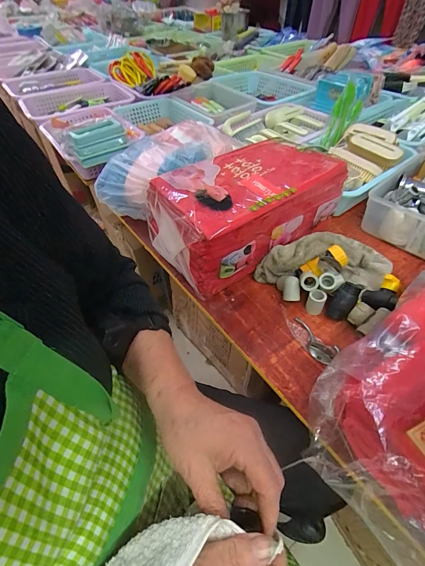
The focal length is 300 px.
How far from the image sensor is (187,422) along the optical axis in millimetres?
250

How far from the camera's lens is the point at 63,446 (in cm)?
20.0

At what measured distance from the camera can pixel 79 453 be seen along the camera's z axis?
206mm

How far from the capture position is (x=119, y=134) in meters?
0.755

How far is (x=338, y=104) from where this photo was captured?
2.620 ft

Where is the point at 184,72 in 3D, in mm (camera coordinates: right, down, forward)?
(-111, -831, 1199)

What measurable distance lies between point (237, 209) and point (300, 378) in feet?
0.866

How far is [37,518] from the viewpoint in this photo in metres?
0.175

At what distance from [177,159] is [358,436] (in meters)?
0.541

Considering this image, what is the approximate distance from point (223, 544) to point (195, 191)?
416 millimetres

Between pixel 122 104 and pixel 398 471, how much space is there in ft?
4.021

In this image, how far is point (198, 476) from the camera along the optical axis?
235mm

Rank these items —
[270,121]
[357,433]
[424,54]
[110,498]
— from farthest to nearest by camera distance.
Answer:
[424,54], [270,121], [357,433], [110,498]

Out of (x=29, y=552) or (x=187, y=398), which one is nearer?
(x=29, y=552)

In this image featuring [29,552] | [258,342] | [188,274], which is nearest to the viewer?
[29,552]

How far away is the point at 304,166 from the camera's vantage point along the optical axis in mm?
544

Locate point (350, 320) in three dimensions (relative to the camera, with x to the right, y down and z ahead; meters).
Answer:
(0.214, 0.059, 0.471)

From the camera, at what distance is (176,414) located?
258mm

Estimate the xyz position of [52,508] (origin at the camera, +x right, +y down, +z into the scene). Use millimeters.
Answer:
(-98, 138, 186)

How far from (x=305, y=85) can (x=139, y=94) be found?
579 millimetres

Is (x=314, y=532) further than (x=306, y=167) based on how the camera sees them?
Yes

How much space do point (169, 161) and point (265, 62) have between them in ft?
4.095

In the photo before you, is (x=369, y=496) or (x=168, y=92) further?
(x=168, y=92)
